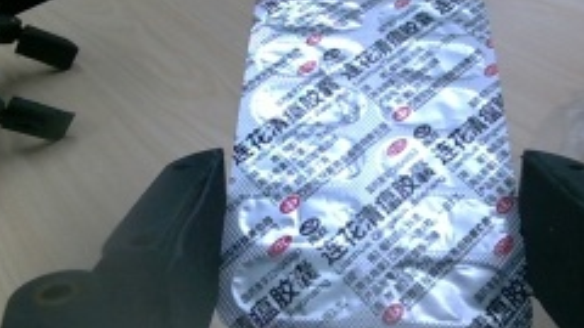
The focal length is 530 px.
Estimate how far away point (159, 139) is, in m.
0.357
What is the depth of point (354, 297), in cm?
8.2
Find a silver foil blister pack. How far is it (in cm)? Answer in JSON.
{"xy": [373, 246], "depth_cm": 8.5}
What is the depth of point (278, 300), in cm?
8.2
